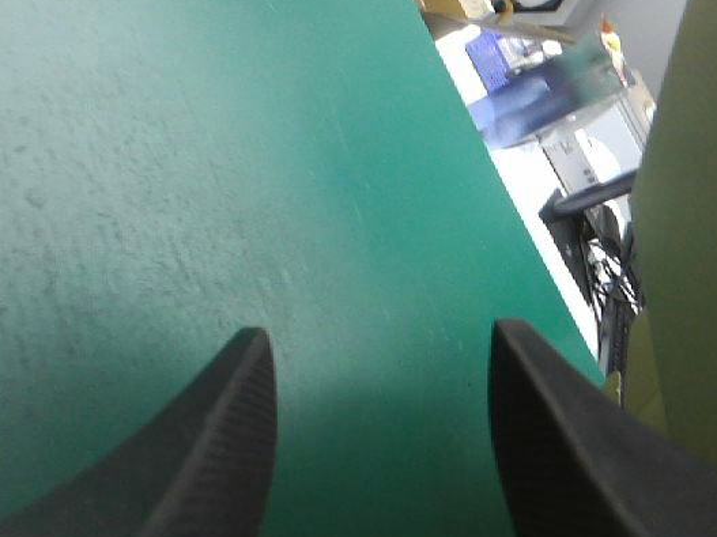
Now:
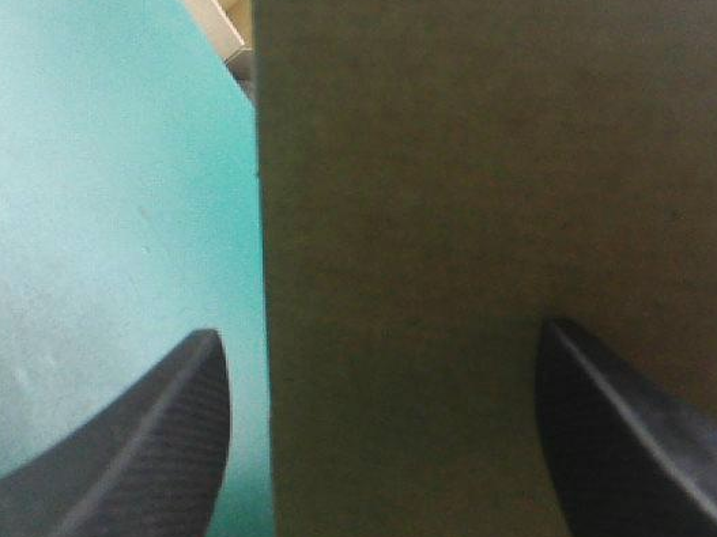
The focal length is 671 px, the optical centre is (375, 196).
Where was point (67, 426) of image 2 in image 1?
[320, 333]
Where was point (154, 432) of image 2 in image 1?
on the gripper
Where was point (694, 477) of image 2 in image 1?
on the gripper
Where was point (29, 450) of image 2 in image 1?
[296, 347]
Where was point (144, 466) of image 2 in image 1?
on the gripper
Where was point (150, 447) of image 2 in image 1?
on the gripper
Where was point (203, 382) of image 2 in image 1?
on the gripper
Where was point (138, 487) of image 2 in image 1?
on the gripper
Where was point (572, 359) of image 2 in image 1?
on the gripper
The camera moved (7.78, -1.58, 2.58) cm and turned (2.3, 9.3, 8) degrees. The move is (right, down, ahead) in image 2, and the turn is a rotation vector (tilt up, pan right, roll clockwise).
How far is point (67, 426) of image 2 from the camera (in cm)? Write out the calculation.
In image 1: (320, 333)
Lens distortion: small
Without the rotation = (320, 333) rotated by (-2.3, -9.3, -8) degrees = (230, 379)
Parallax in x = 230 - 67 = 163 px
Pixels from centre = 230 - 375 = -145 px
Depth = (focal length * move right - pixels from centre * move ahead) / parallax = (671 * 7.78 - (-145) * 2.58) / 163 = (5220.38 - (-374.1)) / 163 = 5594.48 / 163 = 34.3 cm
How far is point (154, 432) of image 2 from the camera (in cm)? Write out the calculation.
In image 1: it moves with the camera, so can't triangulate
Depth ~ 8.5 cm
